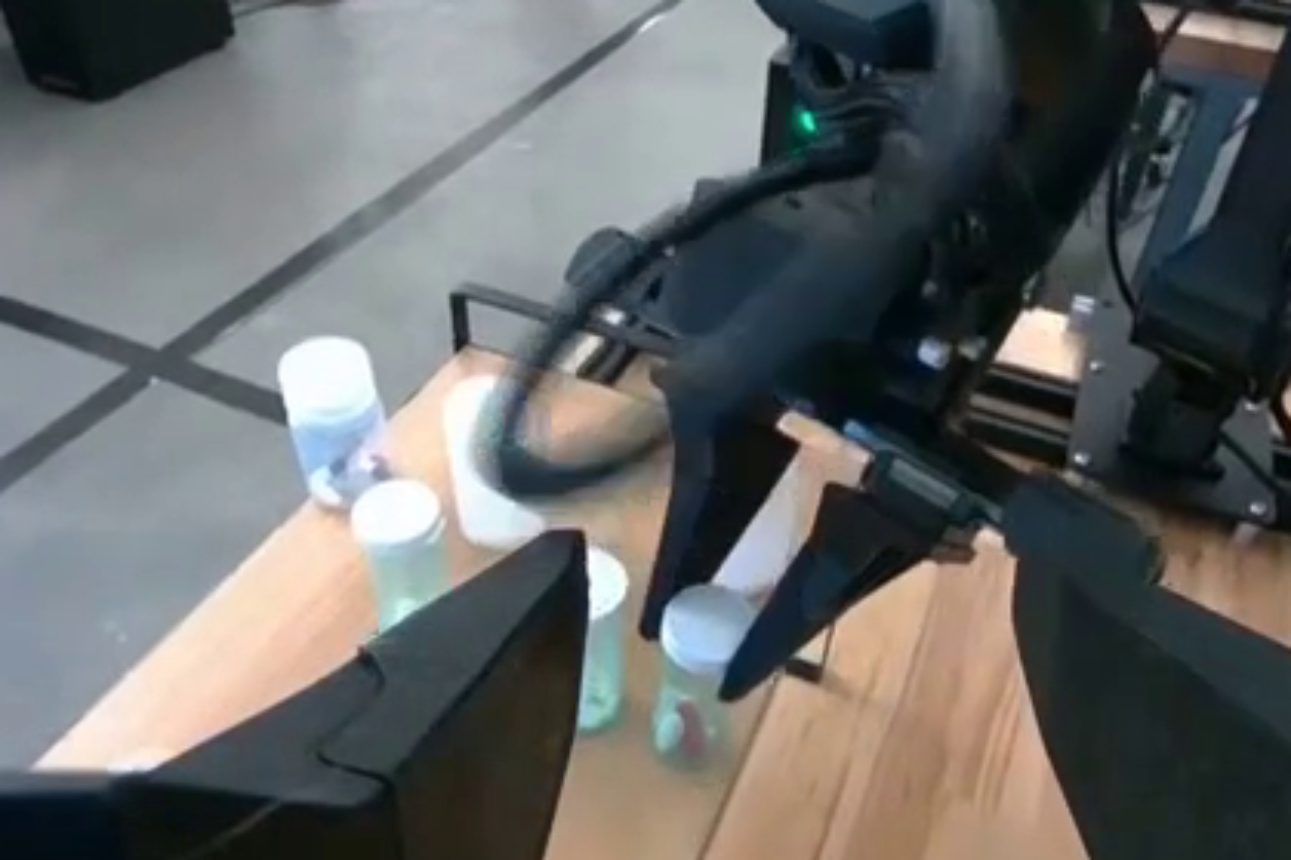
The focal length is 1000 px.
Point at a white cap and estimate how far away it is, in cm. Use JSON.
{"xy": [707, 618], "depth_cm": 28.9}
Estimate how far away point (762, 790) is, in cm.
47.0
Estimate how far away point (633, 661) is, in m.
0.346
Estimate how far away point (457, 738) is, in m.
0.065
